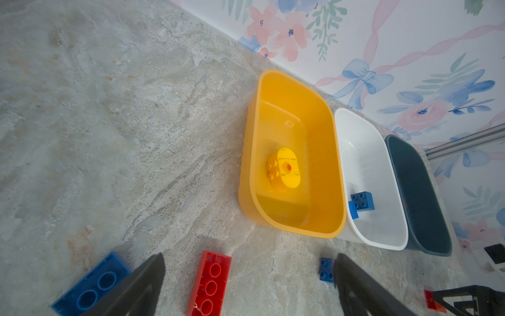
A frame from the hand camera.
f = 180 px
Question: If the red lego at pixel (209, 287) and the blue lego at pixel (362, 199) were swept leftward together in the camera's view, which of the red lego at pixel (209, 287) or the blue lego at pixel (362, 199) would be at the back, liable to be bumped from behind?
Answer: The blue lego.

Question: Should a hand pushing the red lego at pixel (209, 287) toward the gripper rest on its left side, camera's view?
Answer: Yes.

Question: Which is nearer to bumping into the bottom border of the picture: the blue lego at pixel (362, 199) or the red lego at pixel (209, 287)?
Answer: The red lego.

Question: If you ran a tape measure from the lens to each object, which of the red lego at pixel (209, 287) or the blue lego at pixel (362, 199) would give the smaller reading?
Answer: The red lego.

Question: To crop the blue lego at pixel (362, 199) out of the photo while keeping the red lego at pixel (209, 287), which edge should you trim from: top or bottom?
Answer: Top.

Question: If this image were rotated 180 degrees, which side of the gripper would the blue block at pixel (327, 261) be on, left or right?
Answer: Left.

